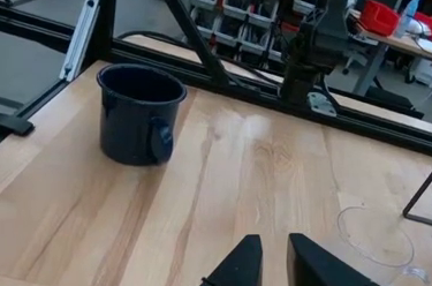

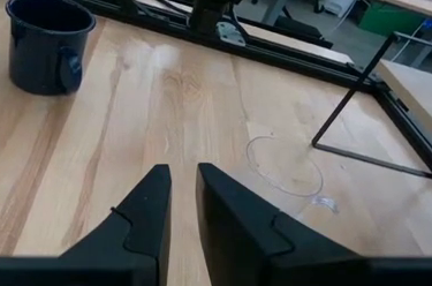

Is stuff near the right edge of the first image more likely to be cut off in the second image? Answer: No.
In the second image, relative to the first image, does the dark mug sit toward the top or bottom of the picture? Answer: Top.
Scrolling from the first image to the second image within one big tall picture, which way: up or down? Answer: Down.
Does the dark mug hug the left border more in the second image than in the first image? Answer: Yes.
